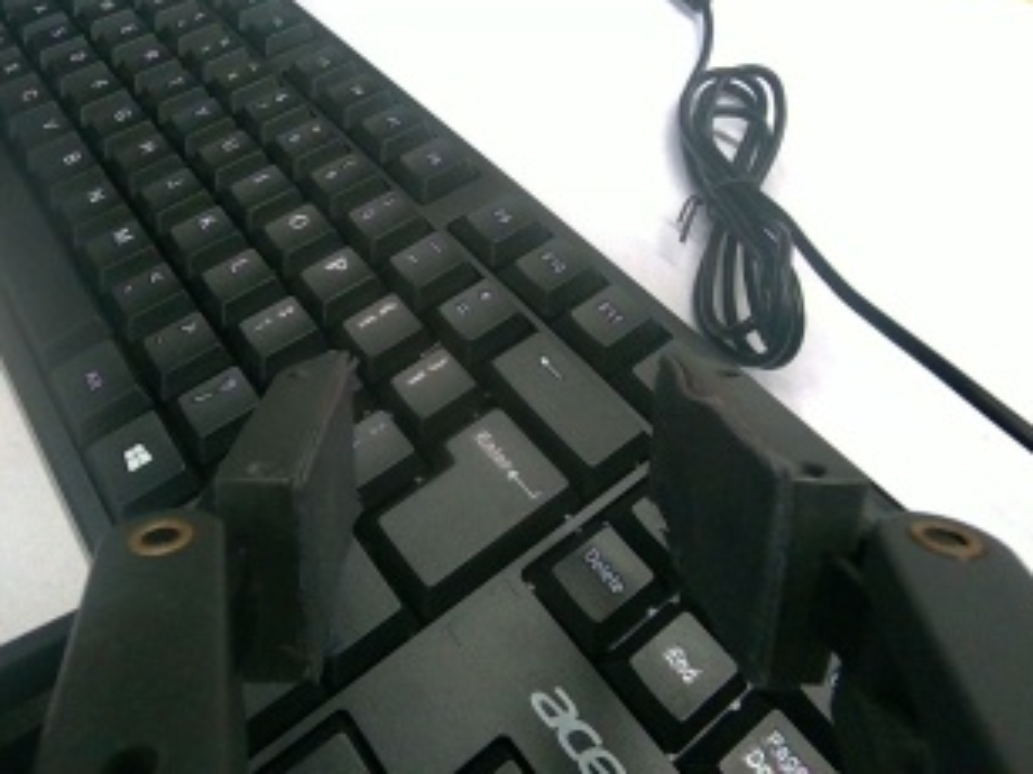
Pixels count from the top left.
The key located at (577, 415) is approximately 0.018 m in width.
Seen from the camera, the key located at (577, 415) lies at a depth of 0.145 m.
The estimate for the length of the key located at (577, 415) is 0.034 m.
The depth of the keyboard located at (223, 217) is 0.183 m.
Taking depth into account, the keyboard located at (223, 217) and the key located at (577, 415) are 0.101 m apart.
